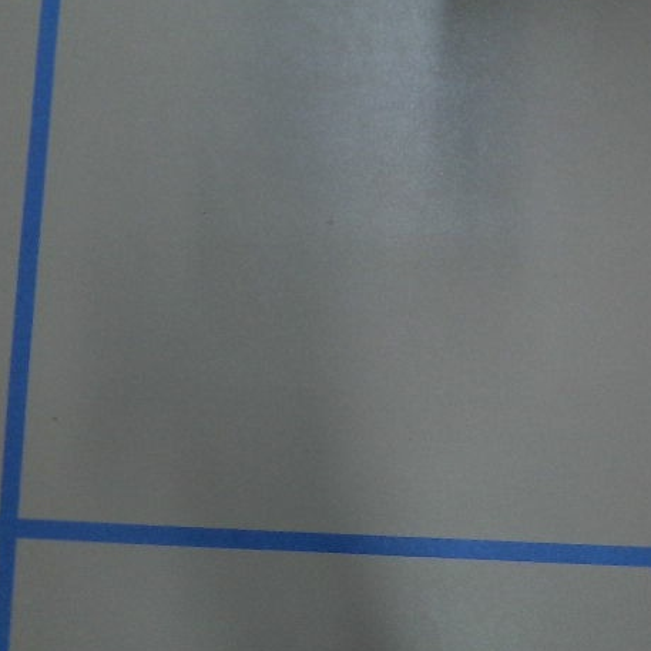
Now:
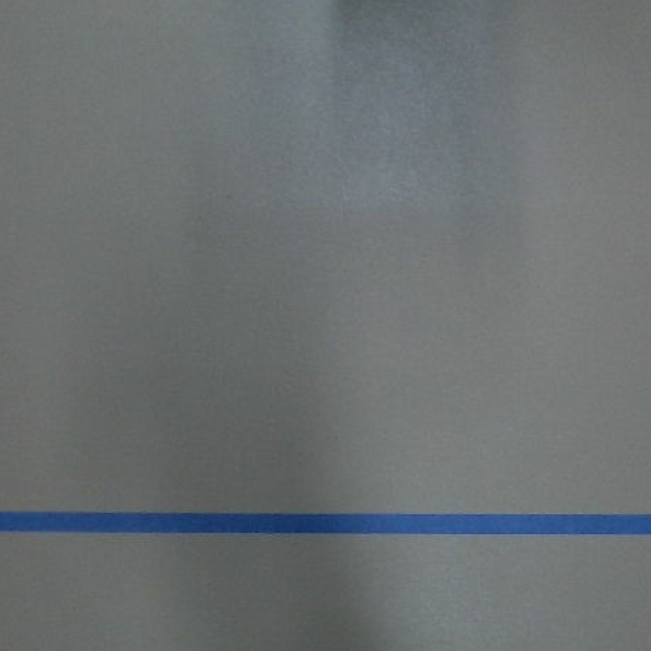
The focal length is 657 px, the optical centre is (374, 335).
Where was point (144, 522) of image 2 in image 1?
[234, 538]
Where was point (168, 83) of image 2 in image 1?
[275, 108]
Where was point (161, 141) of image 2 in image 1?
[265, 165]
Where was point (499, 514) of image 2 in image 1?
[585, 545]
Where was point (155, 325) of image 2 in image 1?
[253, 345]
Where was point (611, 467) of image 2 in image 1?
out of view
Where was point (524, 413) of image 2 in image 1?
[613, 446]
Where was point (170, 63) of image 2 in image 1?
[277, 89]
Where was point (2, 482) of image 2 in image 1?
[96, 493]
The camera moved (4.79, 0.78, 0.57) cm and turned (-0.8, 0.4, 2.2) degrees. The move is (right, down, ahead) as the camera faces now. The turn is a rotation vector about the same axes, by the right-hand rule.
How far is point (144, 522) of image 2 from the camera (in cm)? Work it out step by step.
Same point in image 1: (234, 538)
Lens distortion: small
Without the rotation = (234, 538) rotated by (0.8, -0.4, -2.2) degrees = (238, 534)
Disparity in x = 238 - 144 = 94 px
Pixels from centre = 238 - 374 = -136 px
Depth = (focal length · move right - pixels from centre · move ahead) / disparity = (657 · 4.79 - (-136) · 0.57) / 94 = (3147.03 - (-77.52)) / 94 = 3224.55 / 94 = 34.3 cm
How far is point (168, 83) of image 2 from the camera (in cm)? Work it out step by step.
Same point in image 1: (275, 108)
Lens distortion: small
Without the rotation = (275, 108) rotated by (0.8, -0.4, -2.2) degrees = (261, 102)
Disparity in x = 261 - 168 = 93 px
Pixels from centre = 261 - 374 = -113 px
Depth = (focal length · move right - pixels from centre · move ahead) / disparity = (657 · 4.79 - (-113) · 0.57) / 93 = (3147.03 - (-64.41)) / 93 = 3211.44 / 93 = 34.5 cm
